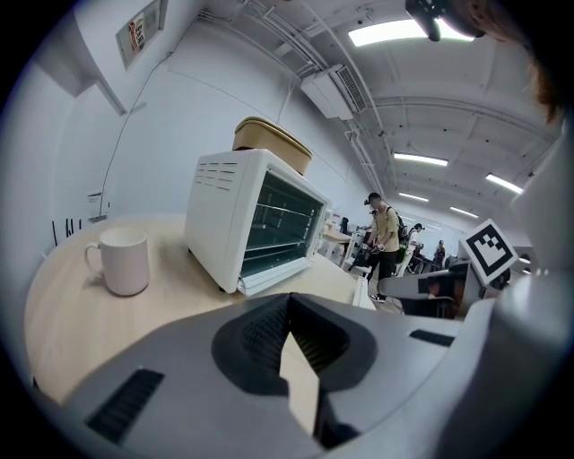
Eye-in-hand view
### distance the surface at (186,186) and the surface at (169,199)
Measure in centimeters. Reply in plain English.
Estimated: 24 centimetres.

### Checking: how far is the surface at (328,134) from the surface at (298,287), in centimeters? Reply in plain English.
They're about 324 centimetres apart.

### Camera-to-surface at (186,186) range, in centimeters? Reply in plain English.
Roughly 131 centimetres.

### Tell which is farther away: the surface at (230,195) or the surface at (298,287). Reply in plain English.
That would be the surface at (298,287).

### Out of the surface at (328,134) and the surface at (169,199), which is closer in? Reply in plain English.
The surface at (169,199) is nearer the lens.

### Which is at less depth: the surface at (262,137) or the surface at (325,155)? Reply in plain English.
The surface at (262,137), it seems.

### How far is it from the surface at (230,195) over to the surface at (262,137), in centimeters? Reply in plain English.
I get 11 centimetres.

